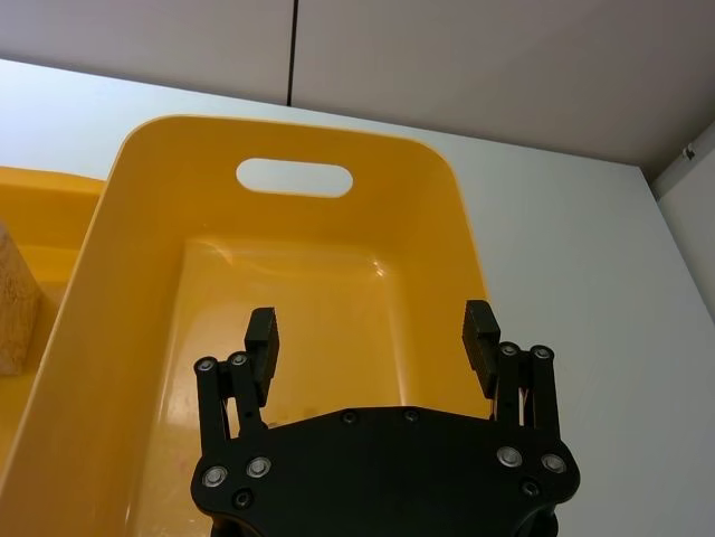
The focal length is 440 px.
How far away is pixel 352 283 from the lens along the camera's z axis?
1.149 ft

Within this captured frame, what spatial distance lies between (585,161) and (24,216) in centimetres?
52.0

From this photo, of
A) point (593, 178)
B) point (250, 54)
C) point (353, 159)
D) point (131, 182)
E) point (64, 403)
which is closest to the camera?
point (64, 403)

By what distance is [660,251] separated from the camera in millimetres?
437

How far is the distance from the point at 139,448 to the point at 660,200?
555mm

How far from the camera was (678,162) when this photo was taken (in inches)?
18.86

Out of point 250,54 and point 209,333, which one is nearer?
point 209,333

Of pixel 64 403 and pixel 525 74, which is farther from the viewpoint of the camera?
pixel 525 74

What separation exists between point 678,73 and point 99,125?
0.52m

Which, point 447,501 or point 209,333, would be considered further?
point 209,333

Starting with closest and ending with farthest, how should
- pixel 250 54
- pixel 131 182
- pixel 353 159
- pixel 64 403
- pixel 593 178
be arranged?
pixel 64 403, pixel 131 182, pixel 353 159, pixel 250 54, pixel 593 178

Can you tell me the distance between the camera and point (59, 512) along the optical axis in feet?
0.60

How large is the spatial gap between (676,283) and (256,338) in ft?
1.41

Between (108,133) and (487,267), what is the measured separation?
1.155ft

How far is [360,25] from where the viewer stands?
1.230 feet

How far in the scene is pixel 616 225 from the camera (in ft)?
1.45

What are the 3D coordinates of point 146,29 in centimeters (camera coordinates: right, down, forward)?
(-19.0, -21.2, 38.8)

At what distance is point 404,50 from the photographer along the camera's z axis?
392mm

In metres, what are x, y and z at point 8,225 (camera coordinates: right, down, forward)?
(-0.234, -0.028, 0.289)

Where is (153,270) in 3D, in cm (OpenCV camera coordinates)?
(-13.4, 0.2, 28.5)

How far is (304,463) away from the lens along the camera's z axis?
0.10 meters

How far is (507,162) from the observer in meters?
0.46

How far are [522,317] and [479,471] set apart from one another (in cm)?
28.1
